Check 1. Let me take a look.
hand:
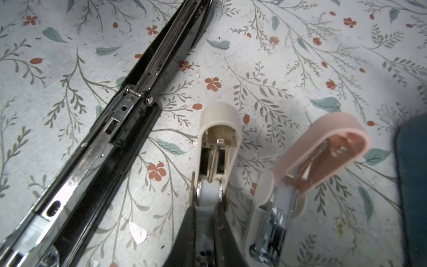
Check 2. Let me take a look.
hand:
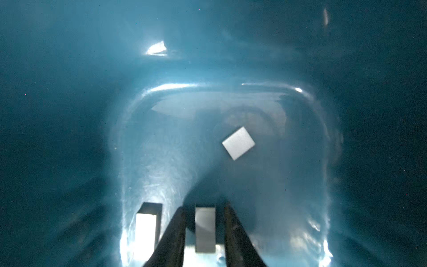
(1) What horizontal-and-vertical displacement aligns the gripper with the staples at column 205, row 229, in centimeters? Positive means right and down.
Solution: (0.1, 0.5)
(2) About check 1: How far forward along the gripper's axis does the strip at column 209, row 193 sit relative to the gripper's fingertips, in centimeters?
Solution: 0.9
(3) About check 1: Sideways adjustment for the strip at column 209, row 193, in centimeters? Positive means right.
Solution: 0.4
